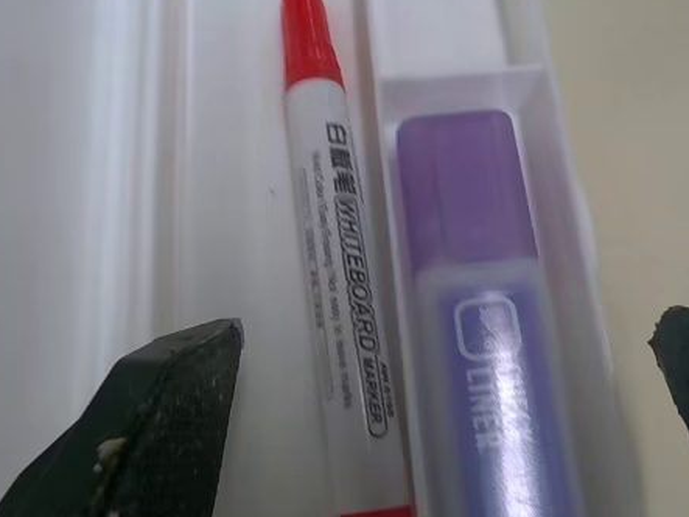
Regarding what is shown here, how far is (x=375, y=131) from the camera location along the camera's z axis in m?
0.157

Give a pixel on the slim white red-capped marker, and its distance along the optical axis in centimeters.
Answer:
(336, 329), 13.2 centimeters

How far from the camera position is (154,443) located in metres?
0.070

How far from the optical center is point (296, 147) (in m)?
0.148

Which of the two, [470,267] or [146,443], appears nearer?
[146,443]

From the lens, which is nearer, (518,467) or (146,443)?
(146,443)

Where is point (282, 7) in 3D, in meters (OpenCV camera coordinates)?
(-0.016, -0.065, 0.162)

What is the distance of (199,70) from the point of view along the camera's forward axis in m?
0.166

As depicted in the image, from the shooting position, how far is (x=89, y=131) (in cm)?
15.8

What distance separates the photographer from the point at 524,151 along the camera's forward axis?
15.0 cm

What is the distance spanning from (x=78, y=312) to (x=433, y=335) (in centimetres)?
8.1

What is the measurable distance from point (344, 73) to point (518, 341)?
0.086m

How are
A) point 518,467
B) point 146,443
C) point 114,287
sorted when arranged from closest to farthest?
1. point 146,443
2. point 518,467
3. point 114,287

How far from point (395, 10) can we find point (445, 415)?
111 mm

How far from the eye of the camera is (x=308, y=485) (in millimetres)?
129

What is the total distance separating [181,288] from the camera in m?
0.147

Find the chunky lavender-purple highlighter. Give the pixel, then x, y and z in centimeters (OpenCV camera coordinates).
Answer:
(495,374), at (2.9, 2.2, 11.5)

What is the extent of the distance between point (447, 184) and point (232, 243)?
0.175 ft

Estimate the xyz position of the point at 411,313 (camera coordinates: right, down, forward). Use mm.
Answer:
(14, 12, 129)
